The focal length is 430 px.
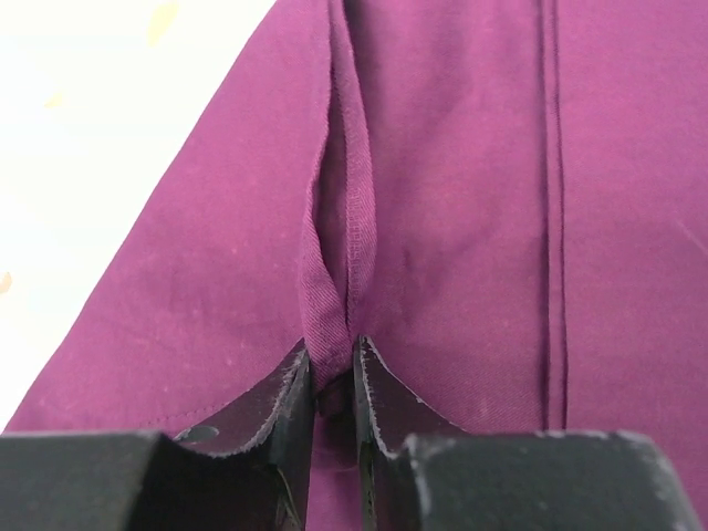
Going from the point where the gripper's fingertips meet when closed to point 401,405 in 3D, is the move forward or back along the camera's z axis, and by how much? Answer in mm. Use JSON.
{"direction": "back", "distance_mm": 63}

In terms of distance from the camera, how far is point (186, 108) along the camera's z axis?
0.20 metres

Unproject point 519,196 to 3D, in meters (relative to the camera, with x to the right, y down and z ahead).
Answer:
(0.051, -0.023, 0.139)

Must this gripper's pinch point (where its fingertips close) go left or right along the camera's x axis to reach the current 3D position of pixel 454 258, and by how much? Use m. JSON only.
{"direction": "right", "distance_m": 0.038}

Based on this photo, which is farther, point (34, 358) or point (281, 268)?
point (34, 358)

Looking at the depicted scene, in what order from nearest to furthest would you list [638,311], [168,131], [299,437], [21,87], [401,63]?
[299,437], [638,311], [401,63], [168,131], [21,87]

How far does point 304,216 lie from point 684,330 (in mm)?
124

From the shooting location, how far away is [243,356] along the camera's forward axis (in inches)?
6.54

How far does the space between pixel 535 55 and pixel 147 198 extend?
0.16 meters

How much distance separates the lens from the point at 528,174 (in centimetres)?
13.9

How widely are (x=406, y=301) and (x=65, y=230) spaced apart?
0.17m

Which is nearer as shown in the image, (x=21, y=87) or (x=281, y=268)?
(x=281, y=268)

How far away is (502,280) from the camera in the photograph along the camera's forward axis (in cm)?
13.4

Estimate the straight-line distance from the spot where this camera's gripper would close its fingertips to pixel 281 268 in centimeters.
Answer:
3.8

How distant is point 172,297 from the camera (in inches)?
6.94

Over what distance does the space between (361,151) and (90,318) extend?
0.14 m

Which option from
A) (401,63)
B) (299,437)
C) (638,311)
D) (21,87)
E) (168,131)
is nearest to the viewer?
(299,437)

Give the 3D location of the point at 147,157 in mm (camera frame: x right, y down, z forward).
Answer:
(-99, -52, 199)

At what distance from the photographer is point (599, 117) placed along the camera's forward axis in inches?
5.34

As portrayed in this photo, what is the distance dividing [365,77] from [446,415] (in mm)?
121

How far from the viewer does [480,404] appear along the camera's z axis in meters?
0.14

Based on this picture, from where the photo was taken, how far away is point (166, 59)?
7.86 inches

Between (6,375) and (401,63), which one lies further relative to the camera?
(6,375)

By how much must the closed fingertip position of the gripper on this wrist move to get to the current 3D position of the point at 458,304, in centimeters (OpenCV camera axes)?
(3.9, -1.3, -1.2)

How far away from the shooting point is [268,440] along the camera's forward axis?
67 millimetres

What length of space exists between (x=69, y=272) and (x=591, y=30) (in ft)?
0.79

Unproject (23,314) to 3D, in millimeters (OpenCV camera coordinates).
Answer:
(-166, 22, 210)
